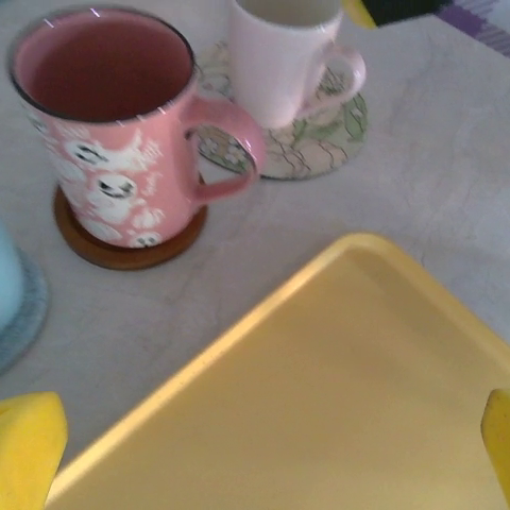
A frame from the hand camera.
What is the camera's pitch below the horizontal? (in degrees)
61

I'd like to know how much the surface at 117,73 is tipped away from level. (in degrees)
59

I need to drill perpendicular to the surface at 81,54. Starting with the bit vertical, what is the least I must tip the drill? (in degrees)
61

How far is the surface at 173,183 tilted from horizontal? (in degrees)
90

